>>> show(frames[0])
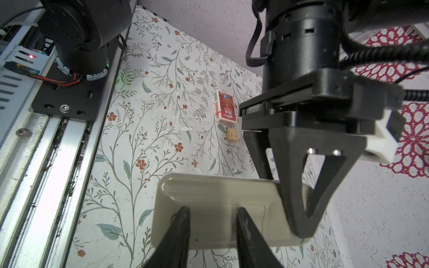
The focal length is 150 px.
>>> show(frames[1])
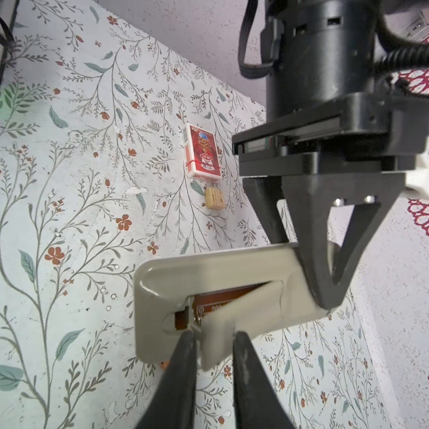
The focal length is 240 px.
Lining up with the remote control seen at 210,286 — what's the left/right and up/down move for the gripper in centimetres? Left by 0.2 cm, up by 0.6 cm
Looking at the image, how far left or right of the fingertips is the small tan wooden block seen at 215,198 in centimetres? Right by 0.4 cm
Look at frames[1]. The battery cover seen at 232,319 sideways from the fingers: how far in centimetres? Right by 0.9 cm
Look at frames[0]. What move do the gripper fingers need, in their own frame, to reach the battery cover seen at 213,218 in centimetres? Right by 0.2 cm, down by 0.3 cm, forward by 0.0 cm
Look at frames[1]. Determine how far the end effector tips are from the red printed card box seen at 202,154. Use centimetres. 33.1 cm
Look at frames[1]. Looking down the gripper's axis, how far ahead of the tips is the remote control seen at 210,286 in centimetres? 2.4 cm
